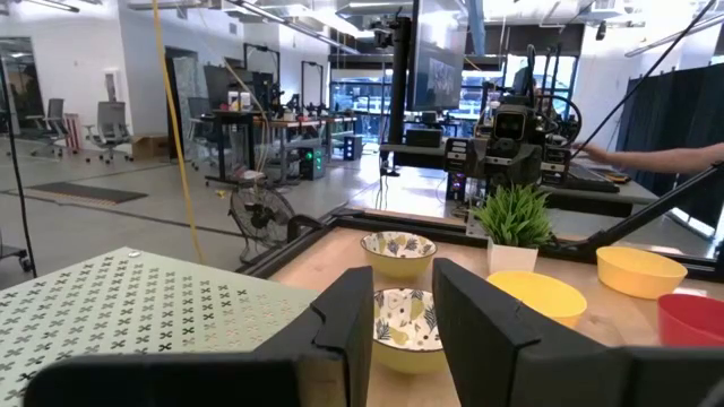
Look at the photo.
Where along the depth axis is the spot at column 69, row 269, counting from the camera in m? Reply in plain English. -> Looking through the camera, the spot at column 69, row 269 is about 0.27 m away.
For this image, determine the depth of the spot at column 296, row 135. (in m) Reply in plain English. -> Along the camera's viewing axis, the spot at column 296, row 135 is 4.66 m out.
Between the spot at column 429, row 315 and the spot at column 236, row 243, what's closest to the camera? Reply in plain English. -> Checking the spot at column 429, row 315 against the spot at column 236, row 243, the one with less depth is the spot at column 429, row 315.
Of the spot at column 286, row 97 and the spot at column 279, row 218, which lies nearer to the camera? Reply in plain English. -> Of the spot at column 286, row 97 and the spot at column 279, row 218, the camera is closer to the spot at column 279, row 218.
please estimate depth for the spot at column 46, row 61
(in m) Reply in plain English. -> The z-distance from the camera to the spot at column 46, row 61 is 4.86 m.
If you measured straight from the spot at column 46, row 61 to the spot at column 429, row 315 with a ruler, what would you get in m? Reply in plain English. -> The 3D distance between the spot at column 46, row 61 and the spot at column 429, row 315 comes to 6.55 m.
